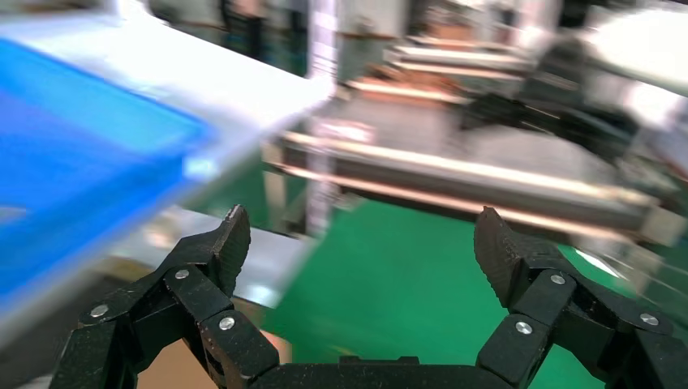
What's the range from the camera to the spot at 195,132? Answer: Somewhere near 33.5 cm.
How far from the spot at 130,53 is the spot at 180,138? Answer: They're about 48.2 cm apart.
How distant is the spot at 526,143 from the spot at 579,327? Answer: Roughly 121.7 cm.
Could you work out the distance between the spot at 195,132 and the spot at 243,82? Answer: I get 39.2 cm.
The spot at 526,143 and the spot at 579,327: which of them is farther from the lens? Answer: Probably the spot at 526,143.
